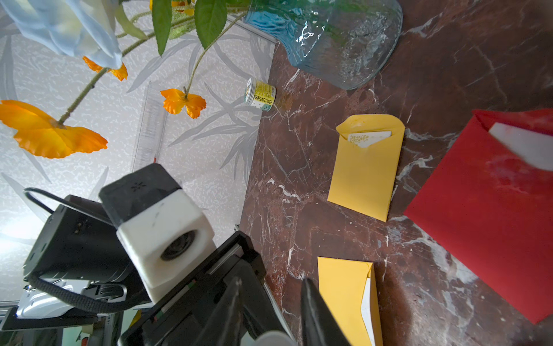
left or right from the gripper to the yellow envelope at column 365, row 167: right
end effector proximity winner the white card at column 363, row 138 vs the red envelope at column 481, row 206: the red envelope
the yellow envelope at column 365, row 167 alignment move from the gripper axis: right: 135 mm / down: 28 mm
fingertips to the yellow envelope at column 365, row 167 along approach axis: 191 mm
